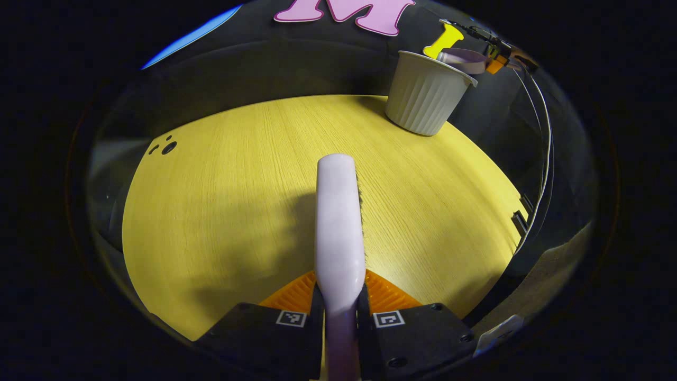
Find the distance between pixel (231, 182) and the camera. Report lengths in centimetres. 21.7 cm
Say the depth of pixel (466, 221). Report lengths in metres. 0.248 m
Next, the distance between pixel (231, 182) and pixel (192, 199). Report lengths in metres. 0.073 m
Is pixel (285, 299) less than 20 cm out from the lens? Yes
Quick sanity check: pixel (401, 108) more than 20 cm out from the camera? Yes
